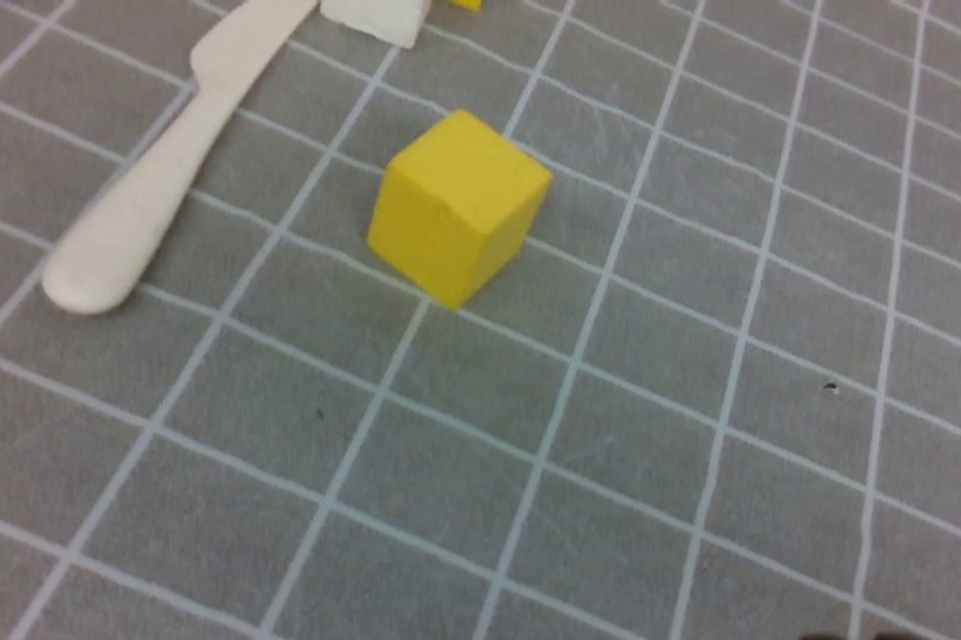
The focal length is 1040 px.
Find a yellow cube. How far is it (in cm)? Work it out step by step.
Pixel: (458, 206)
Opposite edges: (403, 275), (505, 138)
Size in the image = √((505 - 403)² + (275 - 138)²) = 171 px
Actual size ≈ 5.0 cm
Depth = focal length · actual size / size in the image = 1040 · 5.0 / 171 = 30.4 cm
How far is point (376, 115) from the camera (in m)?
0.347
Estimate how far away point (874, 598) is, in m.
0.296
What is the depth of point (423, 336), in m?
0.303
